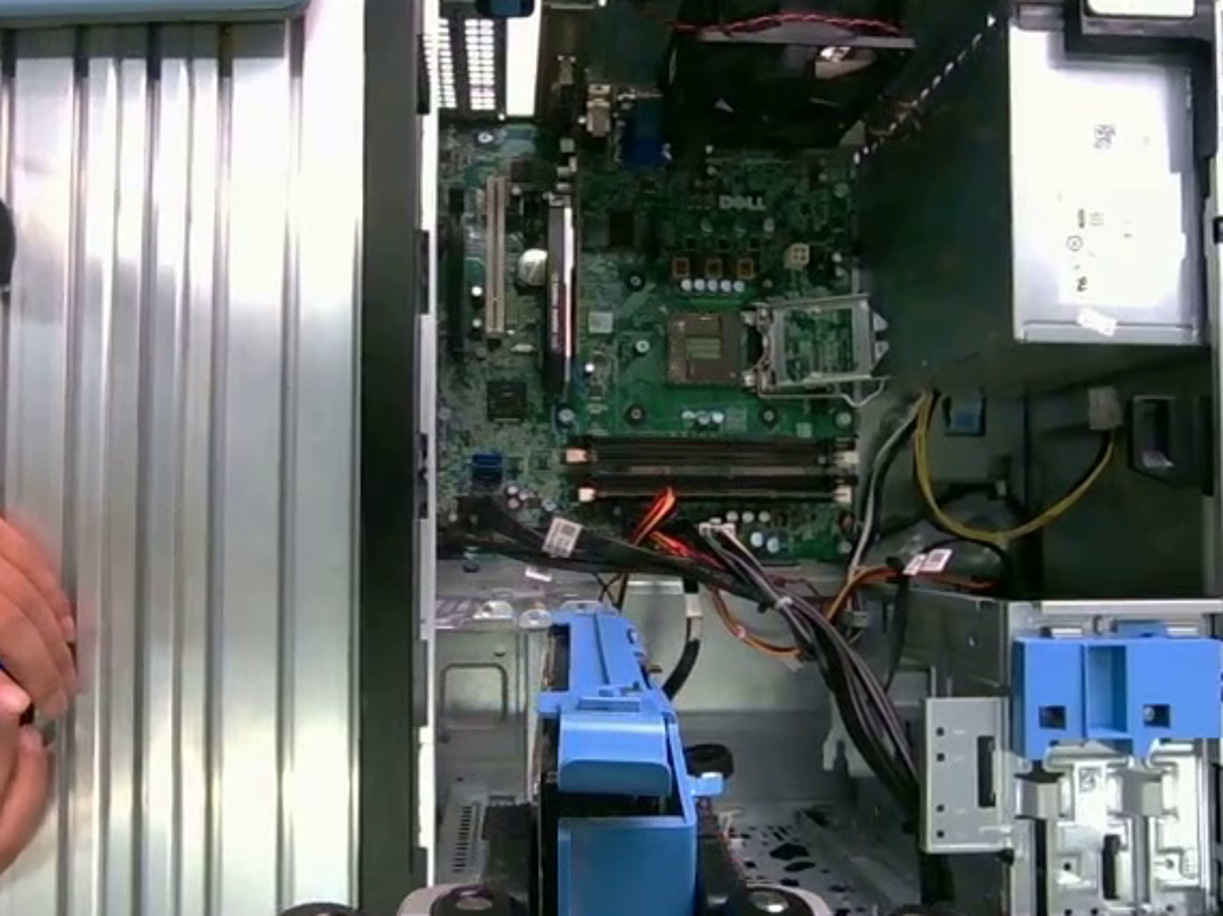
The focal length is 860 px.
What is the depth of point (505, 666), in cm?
47.7
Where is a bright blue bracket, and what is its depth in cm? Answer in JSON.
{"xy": [1131, 689], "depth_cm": 32.3}
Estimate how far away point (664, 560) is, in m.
0.401
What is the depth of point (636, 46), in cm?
39.5
